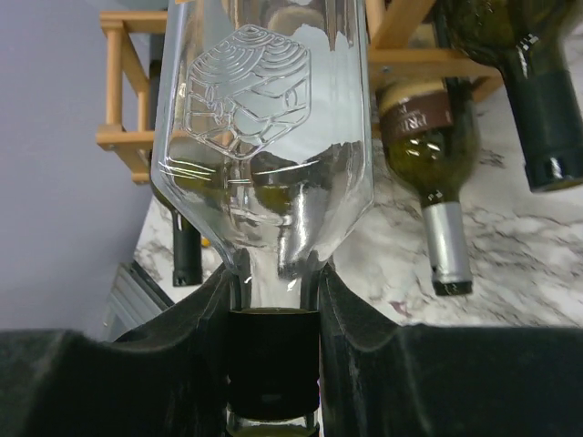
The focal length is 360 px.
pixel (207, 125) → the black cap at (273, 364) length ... 7.8 centimeters
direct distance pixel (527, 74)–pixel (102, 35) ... 61.6 centimeters
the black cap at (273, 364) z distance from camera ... 10.6 centimeters
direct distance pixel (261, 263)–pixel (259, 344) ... 2.7 centimeters
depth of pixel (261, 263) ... 12.1 centimeters
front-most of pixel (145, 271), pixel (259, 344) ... Pixel (259, 344)
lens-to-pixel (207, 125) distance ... 11.7 centimeters
